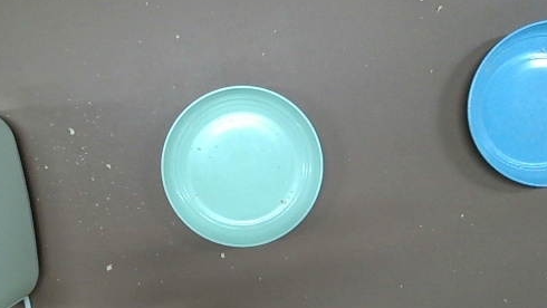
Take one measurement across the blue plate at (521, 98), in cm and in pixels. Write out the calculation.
Actual span ≈ 18.4 cm
Opposite edges: (521, 28), (521, 182)
Span in pixels = 182 − 28 = 154 px
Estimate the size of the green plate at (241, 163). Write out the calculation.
Actual span ≈ 19.7 cm
Opposite edges: (242, 86), (242, 246)
Span in pixels = 246 − 86 = 160 px
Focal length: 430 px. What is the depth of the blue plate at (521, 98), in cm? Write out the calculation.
Depth = focal length × actual span / span in pixels = 430 × 18.4 / 154 = 51.4 cm
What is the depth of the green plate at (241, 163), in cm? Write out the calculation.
Depth = focal length × actual span / span in pixels = 430 × 19.7 / 160 = 52.9 cm
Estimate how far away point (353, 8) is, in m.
0.527
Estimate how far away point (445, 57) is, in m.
0.529
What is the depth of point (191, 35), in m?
0.535
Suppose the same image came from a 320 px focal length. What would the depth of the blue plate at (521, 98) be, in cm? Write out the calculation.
Depth = focal length × actual span / span in pixels = 320 × 18.4 / 154 = 38.2 cm
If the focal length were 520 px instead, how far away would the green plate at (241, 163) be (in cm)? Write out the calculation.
Depth = focal length × actual span / span in pixels = 520 × 19.7 / 160 = 64.0 cm
